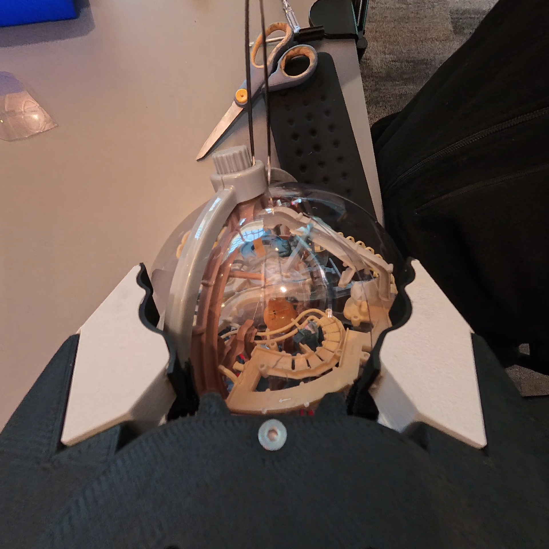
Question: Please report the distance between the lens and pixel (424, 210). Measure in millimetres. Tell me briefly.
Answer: From the viewpoint of this photo, pixel (424, 210) is 247 millimeters away.

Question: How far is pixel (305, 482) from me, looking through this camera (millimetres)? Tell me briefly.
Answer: Pixel (305, 482) sits 43 millimeters from the camera.

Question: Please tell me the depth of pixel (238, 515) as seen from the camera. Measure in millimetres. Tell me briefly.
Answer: The range from the camera to pixel (238, 515) is 39 millimeters.

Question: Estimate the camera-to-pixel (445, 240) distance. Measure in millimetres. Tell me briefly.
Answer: The z-distance from the camera to pixel (445, 240) is 239 millimeters.

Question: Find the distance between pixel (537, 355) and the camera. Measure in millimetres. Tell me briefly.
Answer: Pixel (537, 355) has a depth from the camera of 238 millimeters.

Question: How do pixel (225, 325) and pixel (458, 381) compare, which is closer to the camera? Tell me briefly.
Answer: Of the two, pixel (225, 325) and pixel (458, 381), the one nearest the camera is pixel (458, 381).

